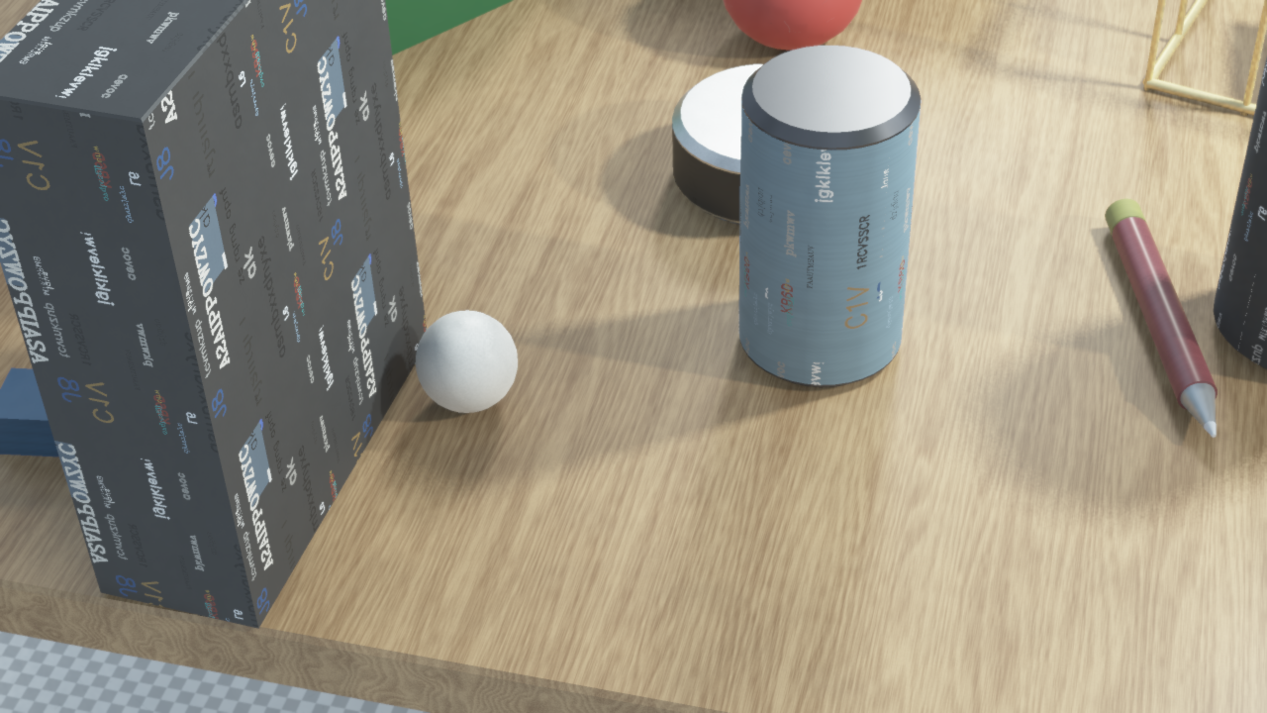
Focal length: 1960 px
Euclidean the can @ <826, 213>–the marker @ <1163, 312> = 16.1 centimetres.
pixel <1253, 172> range from camera = 73.7 centimetres.
the ball @ <466, 361>–pixel <808, 13> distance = 28.6 centimetres.
the can @ <826, 213> camera distance = 71.6 centimetres.
range delta the marker @ <1163, 312> minus pixel <682, 645> = 10.5 centimetres.
depth of the ball @ <466, 361> = 74.4 centimetres.
pixel <481, 7> compared to pixel <714, 572>, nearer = Pixel <714, 572>.
pixel <50, 455> distance from lens = 75.8 centimetres.
